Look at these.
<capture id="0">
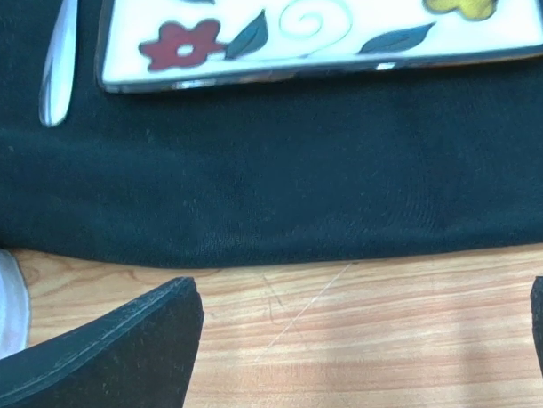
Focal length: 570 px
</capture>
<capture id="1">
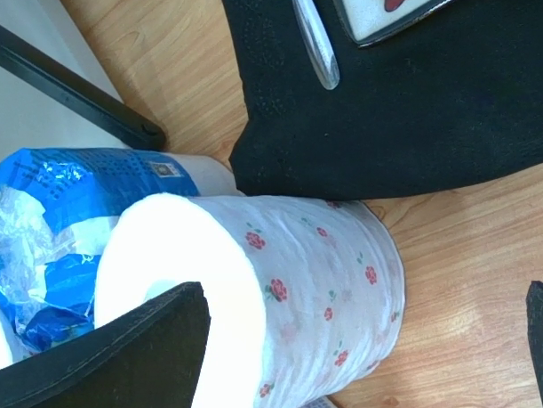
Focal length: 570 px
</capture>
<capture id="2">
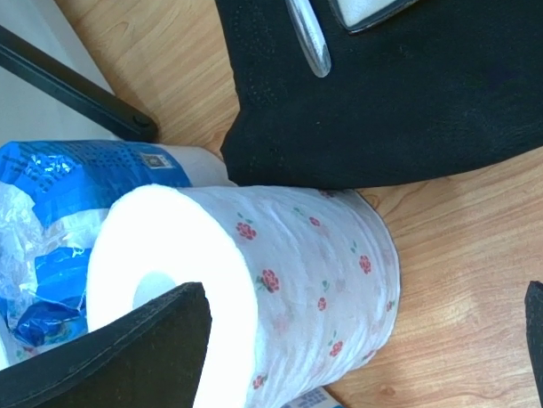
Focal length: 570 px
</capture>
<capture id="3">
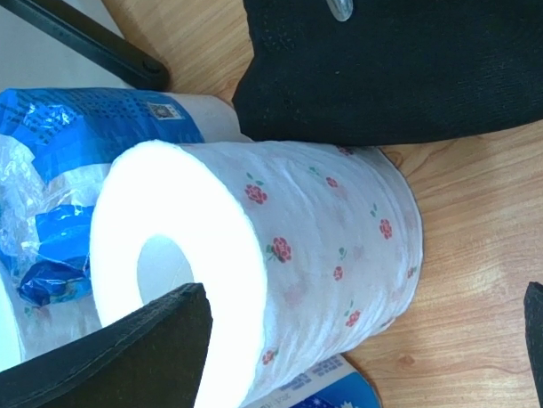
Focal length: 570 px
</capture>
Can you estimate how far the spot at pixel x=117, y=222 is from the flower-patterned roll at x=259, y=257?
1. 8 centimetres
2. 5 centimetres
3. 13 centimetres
1
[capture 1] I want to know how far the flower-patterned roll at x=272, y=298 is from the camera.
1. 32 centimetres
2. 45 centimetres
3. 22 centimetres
3
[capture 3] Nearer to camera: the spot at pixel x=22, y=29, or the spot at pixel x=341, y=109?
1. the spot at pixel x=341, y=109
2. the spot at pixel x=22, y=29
1
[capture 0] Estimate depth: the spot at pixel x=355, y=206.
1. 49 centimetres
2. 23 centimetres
2
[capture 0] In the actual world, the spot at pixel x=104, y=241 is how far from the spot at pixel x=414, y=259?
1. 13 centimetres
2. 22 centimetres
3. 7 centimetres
1
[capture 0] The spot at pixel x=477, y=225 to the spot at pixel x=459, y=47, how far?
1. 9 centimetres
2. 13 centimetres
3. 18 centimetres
1
